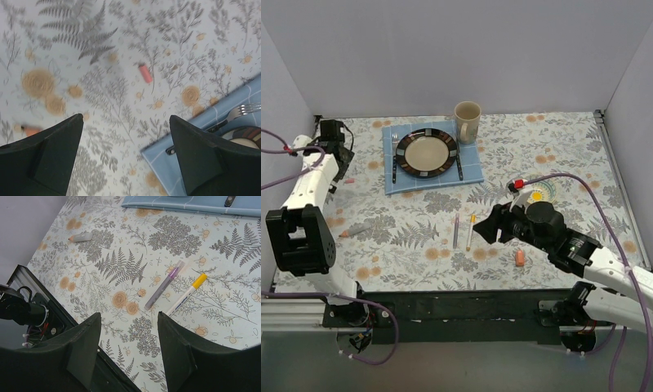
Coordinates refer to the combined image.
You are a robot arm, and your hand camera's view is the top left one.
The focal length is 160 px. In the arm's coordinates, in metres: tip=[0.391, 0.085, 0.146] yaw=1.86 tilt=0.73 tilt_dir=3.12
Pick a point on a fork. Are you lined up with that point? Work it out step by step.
Fork: pixel (240, 110)
Where the gripper would land if lowered vertically: (106, 96)
Gap right in the picture ≈ 0.270 m
Gap up in the picture ≈ -0.038 m
Picture right, in the arm's axes = (cos(yaw), sin(yaw)) = (cos(1.86), sin(1.86)) = (-0.285, 0.958)
Picture up, in the arm's axes = (-sin(yaw), cos(yaw)) = (-0.958, -0.285)
Move = gap right · picture right + gap up · picture up = 0.270 · (-0.285, 0.958) + (-0.038) · (-0.958, -0.285) = (-0.041, 0.269) m
Target = tip + move = (0.391, 0.085) + (-0.041, 0.269) = (0.350, 0.354) m
Distance to move = √((-0.041)² + 0.269²) = 0.272 m
Lined up (within 0.02 m)? 0.272 ≥ 0.02, so no
